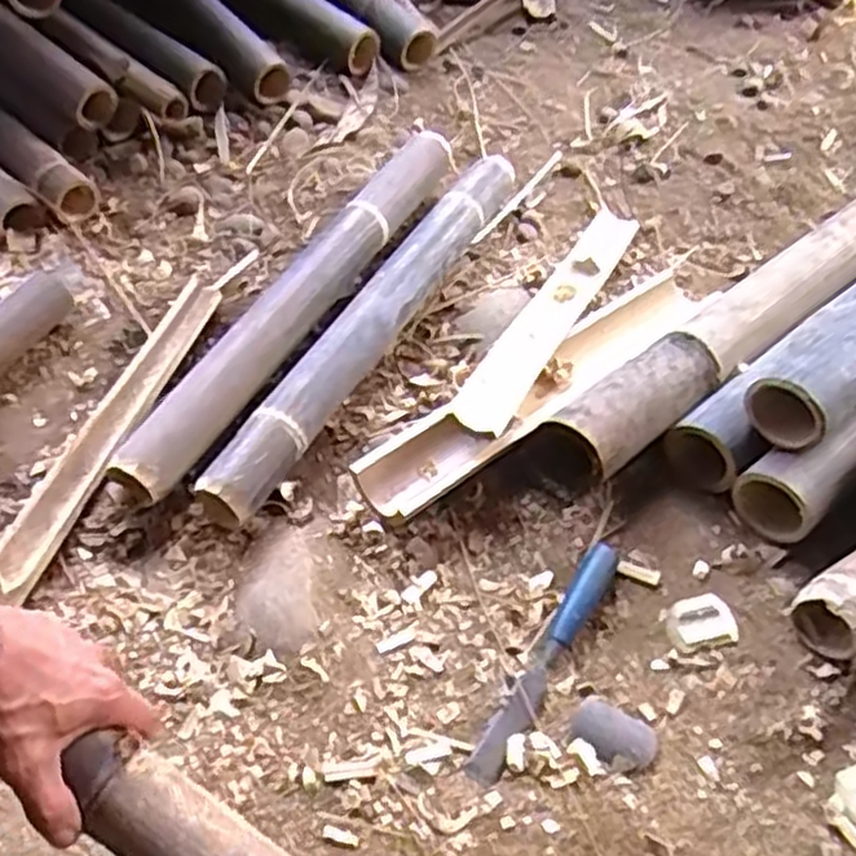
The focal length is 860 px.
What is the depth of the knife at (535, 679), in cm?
70.0
